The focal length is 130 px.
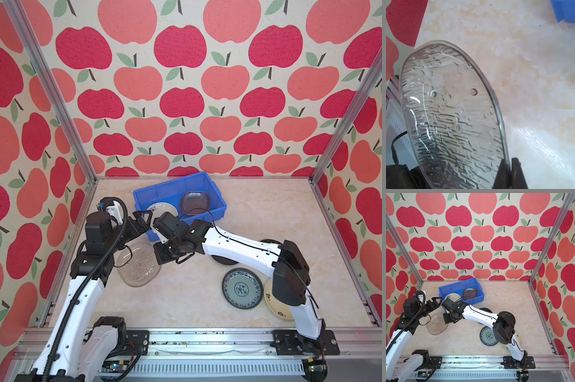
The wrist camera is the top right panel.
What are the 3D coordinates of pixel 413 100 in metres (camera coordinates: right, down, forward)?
(-0.074, 0.007, 0.170)

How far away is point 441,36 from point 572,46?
28.0cm

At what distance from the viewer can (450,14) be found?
303 millimetres

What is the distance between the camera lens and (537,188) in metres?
0.202

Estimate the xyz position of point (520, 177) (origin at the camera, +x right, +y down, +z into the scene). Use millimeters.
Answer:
(23, 44, 70)

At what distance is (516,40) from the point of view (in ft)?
0.688

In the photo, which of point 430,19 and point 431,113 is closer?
point 431,113

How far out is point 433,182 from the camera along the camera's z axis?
0.550ft

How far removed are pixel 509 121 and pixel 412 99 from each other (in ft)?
0.480

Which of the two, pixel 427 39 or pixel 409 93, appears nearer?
pixel 409 93

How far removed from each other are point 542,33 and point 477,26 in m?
0.130

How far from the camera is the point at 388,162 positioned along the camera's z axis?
51.6 cm

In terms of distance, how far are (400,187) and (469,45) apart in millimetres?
261

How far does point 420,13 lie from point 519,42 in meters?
0.345

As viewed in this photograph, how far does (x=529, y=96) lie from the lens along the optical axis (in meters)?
0.200

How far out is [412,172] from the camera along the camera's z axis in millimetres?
286

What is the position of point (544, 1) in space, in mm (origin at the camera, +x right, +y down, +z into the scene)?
(98, -132, 177)

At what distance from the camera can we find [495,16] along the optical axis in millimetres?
232

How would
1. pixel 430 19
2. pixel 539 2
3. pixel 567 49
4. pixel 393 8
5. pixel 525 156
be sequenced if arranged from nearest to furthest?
pixel 567 49 < pixel 539 2 < pixel 525 156 < pixel 430 19 < pixel 393 8

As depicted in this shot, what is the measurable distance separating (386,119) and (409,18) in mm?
314

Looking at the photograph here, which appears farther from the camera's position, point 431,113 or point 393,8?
point 393,8

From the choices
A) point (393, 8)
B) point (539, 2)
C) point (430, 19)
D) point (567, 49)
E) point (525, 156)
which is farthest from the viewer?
point (393, 8)

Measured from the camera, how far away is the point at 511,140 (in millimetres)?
226
